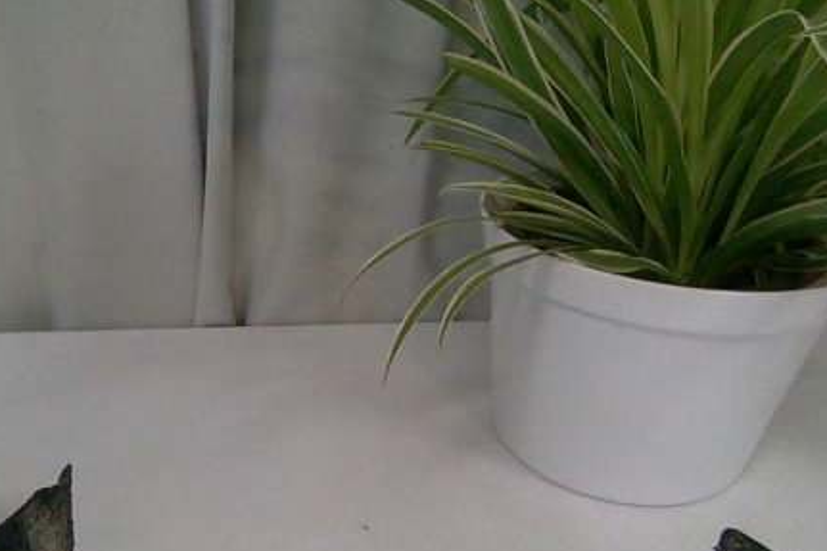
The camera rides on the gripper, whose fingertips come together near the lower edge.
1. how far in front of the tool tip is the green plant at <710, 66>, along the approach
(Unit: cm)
23.9 cm
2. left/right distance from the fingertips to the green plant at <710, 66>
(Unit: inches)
right by 5.7 in
